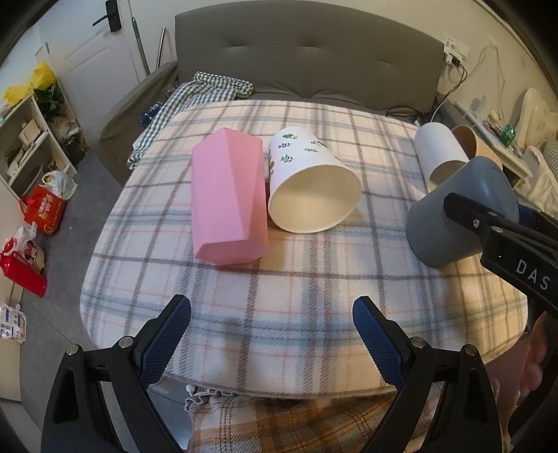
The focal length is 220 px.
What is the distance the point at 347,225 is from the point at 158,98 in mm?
922

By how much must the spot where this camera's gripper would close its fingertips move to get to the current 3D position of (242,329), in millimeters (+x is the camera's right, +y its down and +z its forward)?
(-20, 30, 13)

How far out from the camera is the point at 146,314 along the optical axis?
14.6cm

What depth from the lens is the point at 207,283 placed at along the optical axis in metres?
0.161

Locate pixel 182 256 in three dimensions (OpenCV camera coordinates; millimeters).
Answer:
(-75, 15, 171)

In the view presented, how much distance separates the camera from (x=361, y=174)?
223mm

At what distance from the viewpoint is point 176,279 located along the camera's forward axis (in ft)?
0.530

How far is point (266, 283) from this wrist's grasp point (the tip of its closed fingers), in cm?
3.1

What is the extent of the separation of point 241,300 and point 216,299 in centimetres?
1.9

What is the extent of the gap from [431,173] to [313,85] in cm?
75.0

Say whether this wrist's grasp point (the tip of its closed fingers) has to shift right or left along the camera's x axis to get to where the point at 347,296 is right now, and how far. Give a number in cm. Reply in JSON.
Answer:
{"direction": "right", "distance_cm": 5.9}

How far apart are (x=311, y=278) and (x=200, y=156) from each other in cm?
13.1

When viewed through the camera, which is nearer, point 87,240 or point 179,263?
point 179,263

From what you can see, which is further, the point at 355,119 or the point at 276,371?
the point at 355,119

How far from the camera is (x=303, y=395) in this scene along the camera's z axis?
0.395 ft

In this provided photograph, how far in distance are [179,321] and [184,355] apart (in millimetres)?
63

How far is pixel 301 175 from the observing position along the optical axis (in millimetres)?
148

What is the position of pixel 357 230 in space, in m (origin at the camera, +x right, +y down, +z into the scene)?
(0.079, -0.008, 0.185)

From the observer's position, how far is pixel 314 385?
12.2 centimetres

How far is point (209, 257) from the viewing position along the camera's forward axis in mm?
147

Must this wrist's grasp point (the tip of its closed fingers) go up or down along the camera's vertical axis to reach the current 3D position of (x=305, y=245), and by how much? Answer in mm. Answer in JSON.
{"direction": "up", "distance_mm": 29}

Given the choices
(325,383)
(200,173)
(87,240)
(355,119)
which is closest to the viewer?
(325,383)

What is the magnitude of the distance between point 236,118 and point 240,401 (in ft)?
1.164

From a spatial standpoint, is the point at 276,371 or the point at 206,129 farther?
the point at 206,129

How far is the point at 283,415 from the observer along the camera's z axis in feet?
0.443

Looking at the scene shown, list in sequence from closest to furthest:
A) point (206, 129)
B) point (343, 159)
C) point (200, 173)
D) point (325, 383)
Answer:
point (325, 383) < point (200, 173) < point (343, 159) < point (206, 129)

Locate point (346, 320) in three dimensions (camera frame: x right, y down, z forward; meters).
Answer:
(0.056, 0.061, 0.146)
